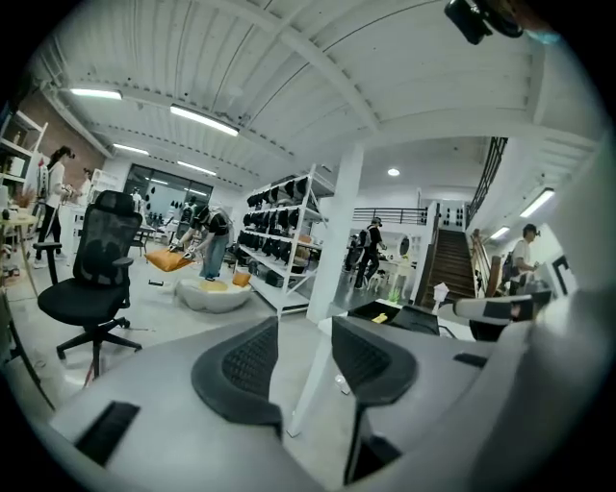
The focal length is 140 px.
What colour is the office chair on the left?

The office chair on the left is black.

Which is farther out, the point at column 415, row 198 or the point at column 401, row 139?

Looks like the point at column 415, row 198.

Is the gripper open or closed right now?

The gripper is open, with a gap between its two black fingers.

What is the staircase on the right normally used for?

Walking between floors

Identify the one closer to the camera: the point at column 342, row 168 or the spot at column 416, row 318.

The spot at column 416, row 318 is closest.

